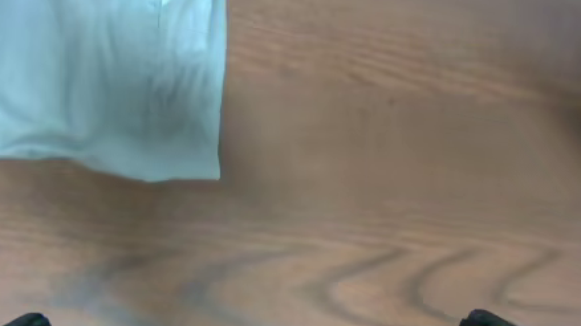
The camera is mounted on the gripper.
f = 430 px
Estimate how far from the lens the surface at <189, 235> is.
0.368 meters
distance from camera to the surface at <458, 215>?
0.464 meters
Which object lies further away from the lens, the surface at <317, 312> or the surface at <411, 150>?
the surface at <411, 150>
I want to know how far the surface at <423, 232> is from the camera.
0.443 meters
